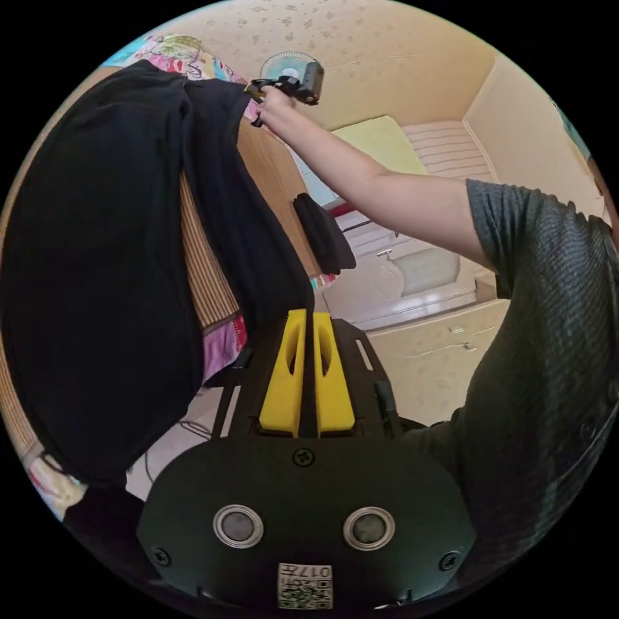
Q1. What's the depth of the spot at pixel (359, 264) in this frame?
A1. I'd estimate 229.3 centimetres.

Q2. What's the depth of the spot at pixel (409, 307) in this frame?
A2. I'd estimate 234.3 centimetres.

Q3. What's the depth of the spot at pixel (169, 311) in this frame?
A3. I'd estimate 20.3 centimetres.

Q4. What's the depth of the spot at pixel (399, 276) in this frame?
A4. I'd estimate 221.3 centimetres.

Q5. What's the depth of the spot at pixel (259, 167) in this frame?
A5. I'd estimate 54.8 centimetres.

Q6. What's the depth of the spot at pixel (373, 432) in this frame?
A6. I'd estimate 5.7 centimetres.

